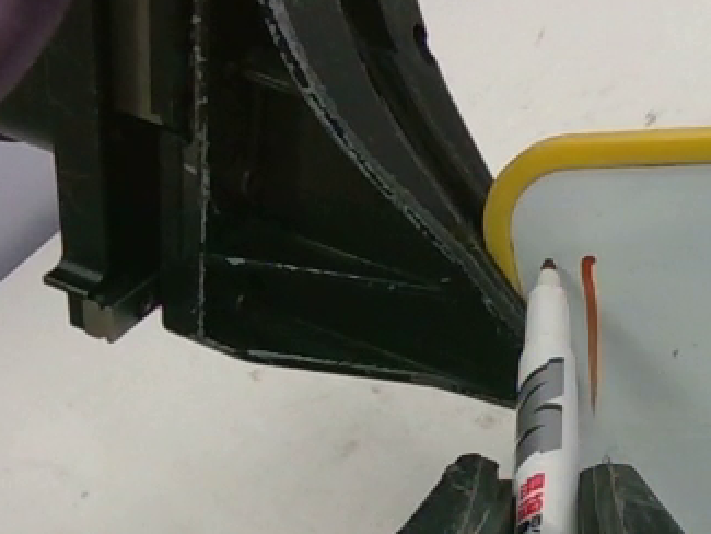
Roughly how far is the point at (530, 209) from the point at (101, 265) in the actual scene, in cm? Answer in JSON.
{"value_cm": 8.6}

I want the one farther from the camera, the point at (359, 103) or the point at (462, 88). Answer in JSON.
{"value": "point at (462, 88)"}

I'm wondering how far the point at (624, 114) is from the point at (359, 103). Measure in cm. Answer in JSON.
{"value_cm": 35.6}

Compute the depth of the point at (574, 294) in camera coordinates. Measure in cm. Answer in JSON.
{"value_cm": 19.6}

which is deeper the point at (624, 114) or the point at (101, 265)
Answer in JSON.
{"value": "point at (624, 114)"}

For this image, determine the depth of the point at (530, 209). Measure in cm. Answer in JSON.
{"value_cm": 19.3}

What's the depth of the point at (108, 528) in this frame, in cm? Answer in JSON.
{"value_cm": 46.8}

